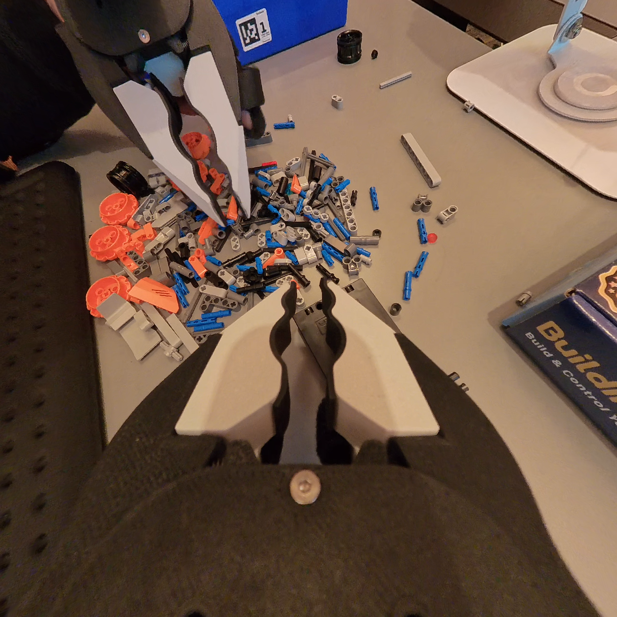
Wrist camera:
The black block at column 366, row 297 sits 17.8 centimetres from the camera.
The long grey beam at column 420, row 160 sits 24.0 centimetres from the camera.
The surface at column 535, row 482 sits 14.6 centimetres from the camera.
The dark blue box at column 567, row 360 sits 14.2 centimetres from the camera.
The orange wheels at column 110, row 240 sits 25.0 centimetres from the camera.
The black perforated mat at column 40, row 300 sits 22.0 centimetres from the camera.
